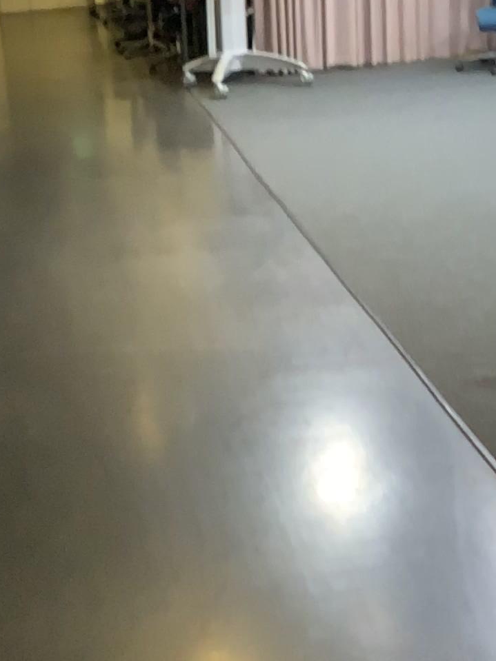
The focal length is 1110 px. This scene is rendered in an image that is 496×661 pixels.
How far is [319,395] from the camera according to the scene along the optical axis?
11.7 feet

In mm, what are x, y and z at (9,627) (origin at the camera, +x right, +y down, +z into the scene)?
(-532, 658, 2536)

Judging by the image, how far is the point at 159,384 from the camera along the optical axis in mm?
3684

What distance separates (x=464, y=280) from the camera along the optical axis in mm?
4417

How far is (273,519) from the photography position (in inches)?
115

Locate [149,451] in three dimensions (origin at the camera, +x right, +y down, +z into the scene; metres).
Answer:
(-0.29, 0.35, 3.26)

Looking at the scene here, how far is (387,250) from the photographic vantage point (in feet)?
15.8

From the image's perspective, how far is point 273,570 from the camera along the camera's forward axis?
2.71 m

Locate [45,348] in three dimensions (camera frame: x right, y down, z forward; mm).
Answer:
(-727, 67, 3991)

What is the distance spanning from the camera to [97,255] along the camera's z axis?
494 centimetres

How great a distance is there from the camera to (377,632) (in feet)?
8.21

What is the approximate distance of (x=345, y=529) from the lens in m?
2.87
